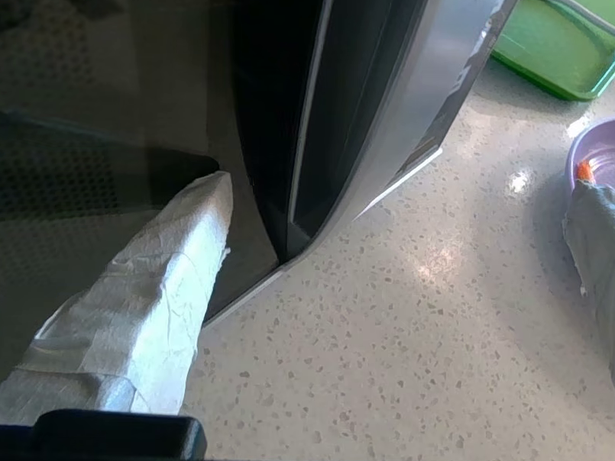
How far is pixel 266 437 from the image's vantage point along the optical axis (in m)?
0.205

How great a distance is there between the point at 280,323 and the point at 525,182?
7.71 inches

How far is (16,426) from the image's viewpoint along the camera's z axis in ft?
0.229

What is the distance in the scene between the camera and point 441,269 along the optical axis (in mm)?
264

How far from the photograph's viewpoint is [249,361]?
0.221 m

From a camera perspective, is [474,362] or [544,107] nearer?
[474,362]

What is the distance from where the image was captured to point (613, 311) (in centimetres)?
9.8

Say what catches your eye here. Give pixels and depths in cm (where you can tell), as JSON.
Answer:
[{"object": "microwave", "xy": [359, 78]}, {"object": "green tray", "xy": [564, 48], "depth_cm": 44.3}]

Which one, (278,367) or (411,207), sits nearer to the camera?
(278,367)

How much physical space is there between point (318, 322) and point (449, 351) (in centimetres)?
6.7

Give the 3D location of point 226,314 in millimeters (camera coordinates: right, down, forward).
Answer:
(-36, 39, 230)

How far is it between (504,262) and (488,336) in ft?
0.163

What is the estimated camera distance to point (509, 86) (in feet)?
1.252

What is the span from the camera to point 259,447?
20.3 centimetres

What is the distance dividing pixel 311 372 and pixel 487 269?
11.7 cm

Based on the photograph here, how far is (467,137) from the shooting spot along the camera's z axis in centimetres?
33.3

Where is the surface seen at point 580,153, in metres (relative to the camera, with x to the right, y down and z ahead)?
(0.189, -0.053, 0.322)
